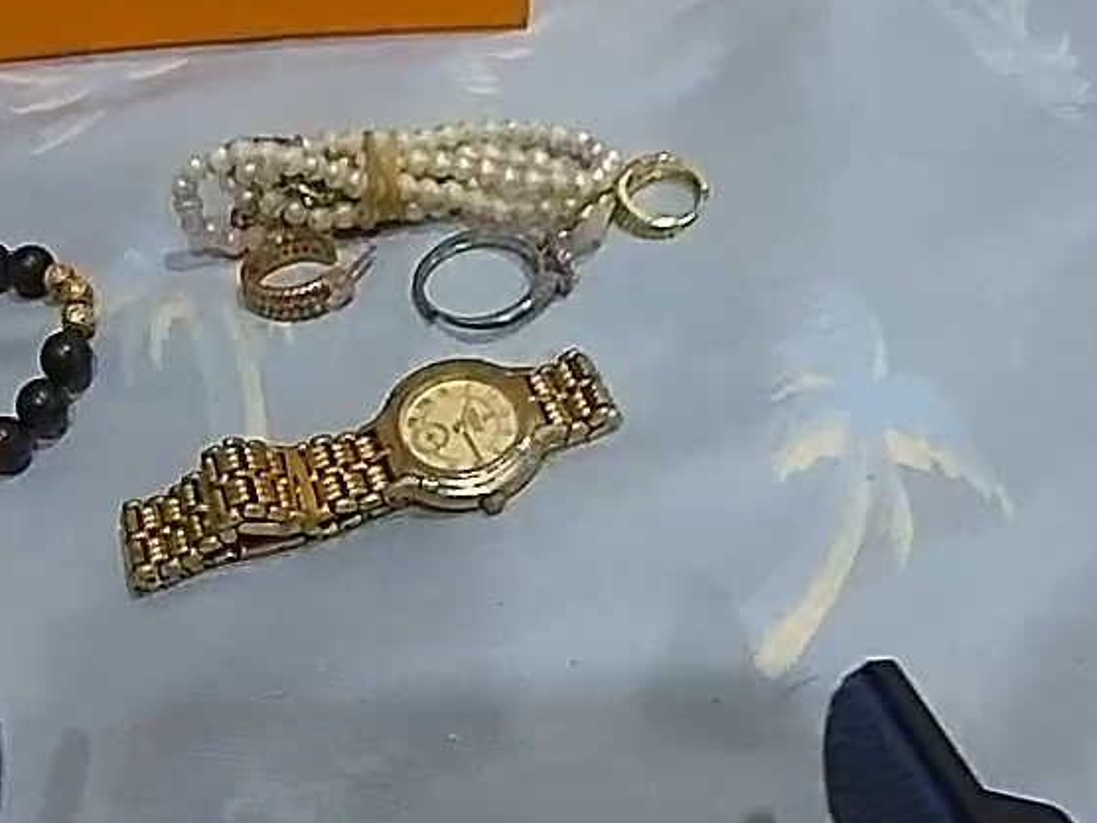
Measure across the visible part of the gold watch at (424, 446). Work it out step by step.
True span: about 7.0 cm
Endpoints: (119, 520), (612, 401)
Span in the image = sqrt((612 - 119)^2 + (520 - 401)^2) = 507 px
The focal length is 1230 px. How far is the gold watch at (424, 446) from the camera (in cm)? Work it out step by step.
Distance from the camera = focal length * true span / span in the image = 1230 * 7.0 / 507 = 17.0 cm
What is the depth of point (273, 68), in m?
0.223
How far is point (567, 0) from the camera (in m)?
0.226
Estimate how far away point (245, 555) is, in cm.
16.1
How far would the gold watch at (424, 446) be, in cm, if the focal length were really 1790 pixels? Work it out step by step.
Distance from the camera = focal length * true span / span in the image = 1790 * 7.0 / 507 = 24.7 cm
